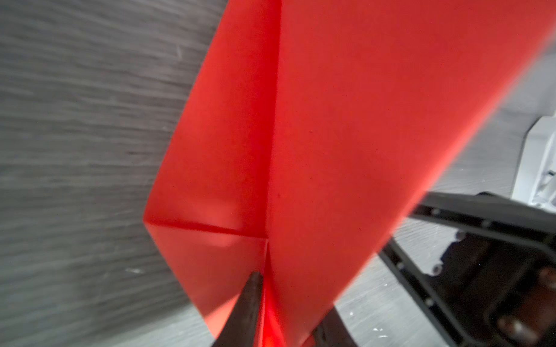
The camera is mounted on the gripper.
distant one of the spot at pixel 43,280, the spot at pixel 232,285: the spot at pixel 232,285
distant one of the spot at pixel 105,209, the spot at pixel 226,275: the spot at pixel 226,275
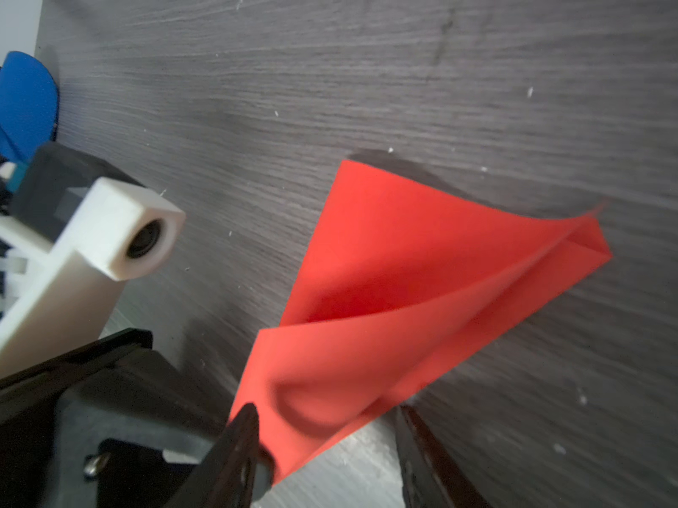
distant one of the spot at pixel 279,198, the spot at pixel 169,98: the spot at pixel 169,98
distant one of the spot at pixel 21,470, the spot at pixel 201,56: the spot at pixel 201,56
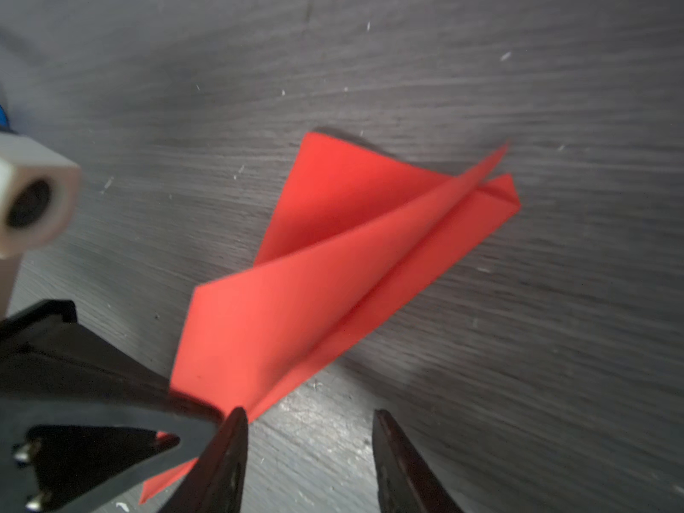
distant one of the spot at pixel 634,356, the spot at pixel 369,331: the spot at pixel 369,331
distant one of the spot at pixel 535,75, the spot at pixel 137,174: the spot at pixel 137,174
